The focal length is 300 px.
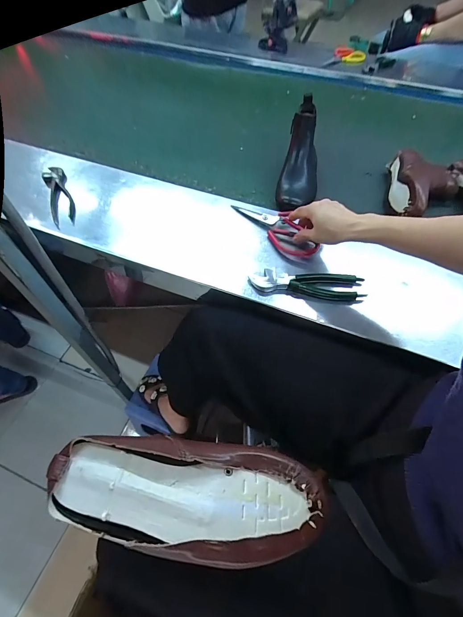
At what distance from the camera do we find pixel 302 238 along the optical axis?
521 mm

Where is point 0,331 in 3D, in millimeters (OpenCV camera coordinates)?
(-940, 93, 1210)

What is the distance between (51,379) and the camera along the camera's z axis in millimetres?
1202

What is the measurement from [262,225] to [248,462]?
0.449 meters

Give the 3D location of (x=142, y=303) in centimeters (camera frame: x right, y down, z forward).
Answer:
(-40.0, -2.1, 133.8)

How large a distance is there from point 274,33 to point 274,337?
3.943 ft

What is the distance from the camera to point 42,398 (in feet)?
3.856

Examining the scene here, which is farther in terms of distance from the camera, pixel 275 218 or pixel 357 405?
pixel 275 218

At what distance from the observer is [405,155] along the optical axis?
2.197 feet

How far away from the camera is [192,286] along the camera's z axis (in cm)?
53.2

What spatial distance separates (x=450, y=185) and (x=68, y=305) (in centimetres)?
85.0

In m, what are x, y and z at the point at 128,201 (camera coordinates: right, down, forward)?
(-0.221, -0.231, 0.640)

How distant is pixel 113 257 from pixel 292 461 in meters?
0.466

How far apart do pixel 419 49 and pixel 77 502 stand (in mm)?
1568

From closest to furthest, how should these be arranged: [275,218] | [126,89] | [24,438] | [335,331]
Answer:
[335,331], [275,218], [126,89], [24,438]

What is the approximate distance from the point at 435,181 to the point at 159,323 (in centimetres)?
114.5

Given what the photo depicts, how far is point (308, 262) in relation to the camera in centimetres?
54.4

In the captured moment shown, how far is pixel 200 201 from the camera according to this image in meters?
0.618

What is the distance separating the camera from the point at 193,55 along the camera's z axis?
3.567 ft

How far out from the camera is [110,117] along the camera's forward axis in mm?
1017

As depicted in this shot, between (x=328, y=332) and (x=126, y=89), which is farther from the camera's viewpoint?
(x=126, y=89)

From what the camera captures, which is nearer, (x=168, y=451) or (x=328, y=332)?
(x=168, y=451)

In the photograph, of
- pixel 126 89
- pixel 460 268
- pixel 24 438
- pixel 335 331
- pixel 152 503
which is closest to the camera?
pixel 152 503
